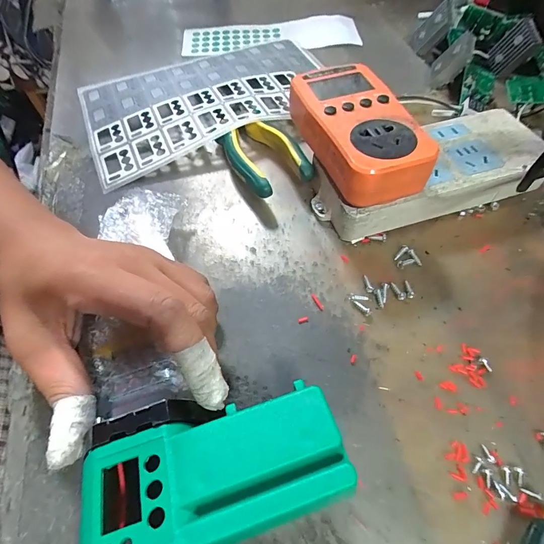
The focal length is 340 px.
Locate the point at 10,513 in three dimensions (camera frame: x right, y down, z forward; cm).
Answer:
(-13.4, 12.4, 17.4)

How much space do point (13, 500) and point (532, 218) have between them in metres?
0.388

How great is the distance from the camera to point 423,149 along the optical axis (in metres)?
0.210

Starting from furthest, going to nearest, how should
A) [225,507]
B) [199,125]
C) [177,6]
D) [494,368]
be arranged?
[177,6] > [199,125] > [494,368] > [225,507]

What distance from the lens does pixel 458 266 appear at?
9.70 inches

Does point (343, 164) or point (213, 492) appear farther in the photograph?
point (343, 164)

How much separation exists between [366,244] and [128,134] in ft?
0.807

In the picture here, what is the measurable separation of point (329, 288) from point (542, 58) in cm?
34.1

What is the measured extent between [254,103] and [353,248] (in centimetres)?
17.8

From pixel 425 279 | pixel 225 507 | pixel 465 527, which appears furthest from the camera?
pixel 425 279

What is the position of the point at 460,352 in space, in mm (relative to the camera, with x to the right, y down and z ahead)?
(119, 51, 214)

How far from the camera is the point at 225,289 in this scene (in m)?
0.240

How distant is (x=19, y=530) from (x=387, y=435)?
0.195 metres

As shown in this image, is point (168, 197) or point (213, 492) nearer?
point (213, 492)

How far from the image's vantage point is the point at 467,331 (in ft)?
0.725

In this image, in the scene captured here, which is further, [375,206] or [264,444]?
[375,206]

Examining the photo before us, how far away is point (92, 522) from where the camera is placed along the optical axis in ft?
0.435

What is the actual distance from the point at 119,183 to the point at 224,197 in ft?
0.321

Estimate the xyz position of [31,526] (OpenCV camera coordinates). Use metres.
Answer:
(-0.120, 0.127, 0.169)

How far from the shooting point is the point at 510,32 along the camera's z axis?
34.4cm

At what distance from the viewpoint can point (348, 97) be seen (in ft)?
0.796

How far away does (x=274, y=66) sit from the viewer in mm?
380

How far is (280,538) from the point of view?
0.168m
